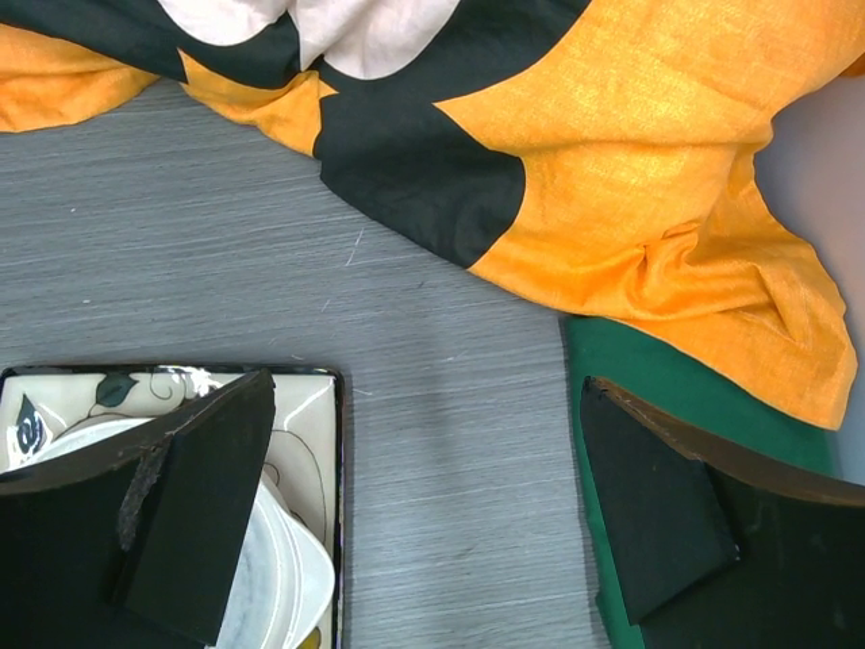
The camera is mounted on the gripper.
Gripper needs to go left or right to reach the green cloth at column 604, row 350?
Right
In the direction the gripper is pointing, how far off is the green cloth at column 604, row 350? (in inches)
4.5 in
